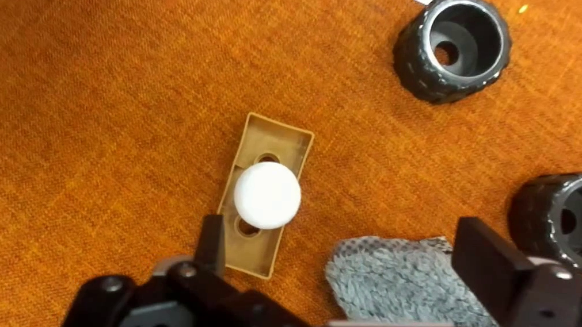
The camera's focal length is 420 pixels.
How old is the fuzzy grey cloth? The photo can't show how old the cloth is.
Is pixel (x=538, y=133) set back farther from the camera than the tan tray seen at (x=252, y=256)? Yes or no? yes
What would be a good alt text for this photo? A round white object rests on a tan rectangular tray on orange fabric, with a grey cloth and black wheel-like parts nearby.
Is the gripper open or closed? It's open.
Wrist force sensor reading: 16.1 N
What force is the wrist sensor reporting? 16.1 N
